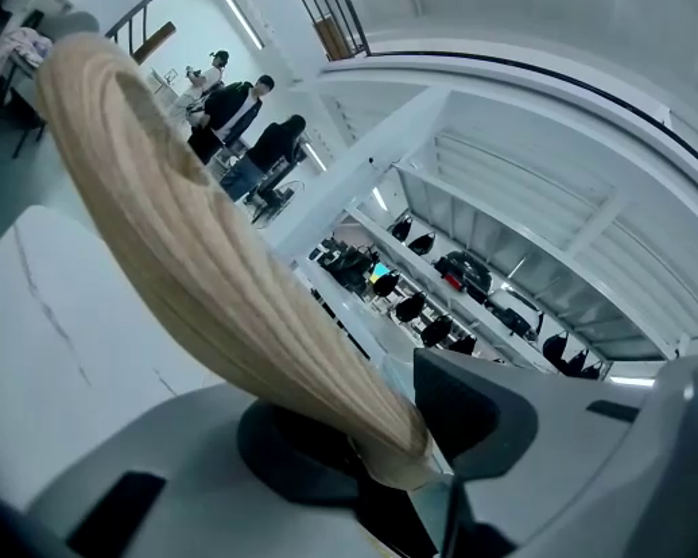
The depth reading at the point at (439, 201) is 113.6 cm.
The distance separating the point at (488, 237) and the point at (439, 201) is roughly 38.0 cm.
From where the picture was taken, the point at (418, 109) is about 109.3 cm away.
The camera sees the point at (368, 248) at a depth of 165.5 cm.
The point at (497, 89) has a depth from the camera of 85.5 cm.
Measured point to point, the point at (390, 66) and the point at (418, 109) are 114.9 cm apart.
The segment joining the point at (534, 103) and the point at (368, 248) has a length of 166.5 cm.
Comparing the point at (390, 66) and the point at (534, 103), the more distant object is the point at (390, 66).
